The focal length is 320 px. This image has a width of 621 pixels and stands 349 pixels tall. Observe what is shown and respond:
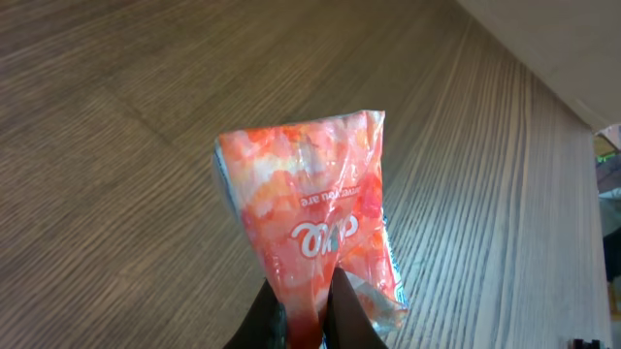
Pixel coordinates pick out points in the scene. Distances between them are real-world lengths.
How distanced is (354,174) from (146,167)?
0.504 feet

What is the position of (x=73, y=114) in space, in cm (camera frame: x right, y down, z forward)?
(-14.3, -3.6, 18.7)

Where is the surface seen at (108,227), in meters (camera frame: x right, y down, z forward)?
(-0.112, 0.029, 0.173)

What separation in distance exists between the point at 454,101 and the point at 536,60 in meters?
0.237

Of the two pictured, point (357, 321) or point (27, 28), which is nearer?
point (357, 321)

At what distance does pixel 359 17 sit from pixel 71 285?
351 millimetres

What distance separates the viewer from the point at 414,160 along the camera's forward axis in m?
0.301

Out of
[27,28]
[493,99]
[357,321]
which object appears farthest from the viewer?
[493,99]

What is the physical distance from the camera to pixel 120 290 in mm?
164

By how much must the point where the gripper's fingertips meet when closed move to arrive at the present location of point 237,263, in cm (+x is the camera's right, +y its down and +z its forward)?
(-4.5, 2.1, 10.0)

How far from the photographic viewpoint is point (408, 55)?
14.47 inches

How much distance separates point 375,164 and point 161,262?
0.142 metres

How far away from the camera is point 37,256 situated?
0.508ft

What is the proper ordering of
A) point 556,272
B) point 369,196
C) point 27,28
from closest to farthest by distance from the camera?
1. point 369,196
2. point 27,28
3. point 556,272

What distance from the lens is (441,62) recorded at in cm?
39.2

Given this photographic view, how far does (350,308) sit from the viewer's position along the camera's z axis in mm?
69

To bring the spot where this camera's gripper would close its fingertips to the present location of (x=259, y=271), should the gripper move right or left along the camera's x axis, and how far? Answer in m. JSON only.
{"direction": "left", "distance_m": 0.032}

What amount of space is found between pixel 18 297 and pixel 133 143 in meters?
0.095

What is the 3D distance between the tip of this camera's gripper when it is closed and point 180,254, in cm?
11.6

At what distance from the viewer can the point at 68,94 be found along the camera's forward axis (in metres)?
0.190

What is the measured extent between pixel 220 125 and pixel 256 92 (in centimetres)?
4.5

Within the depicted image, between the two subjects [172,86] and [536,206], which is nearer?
[172,86]

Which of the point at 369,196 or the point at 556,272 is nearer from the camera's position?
the point at 369,196

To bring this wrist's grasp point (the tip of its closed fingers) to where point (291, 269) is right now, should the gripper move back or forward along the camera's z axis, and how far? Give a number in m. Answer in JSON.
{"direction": "back", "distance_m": 0.018}

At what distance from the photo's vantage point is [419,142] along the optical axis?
31.5 cm

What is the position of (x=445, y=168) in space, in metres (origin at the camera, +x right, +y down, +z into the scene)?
(0.136, -0.007, 0.317)

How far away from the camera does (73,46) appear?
0.666 ft
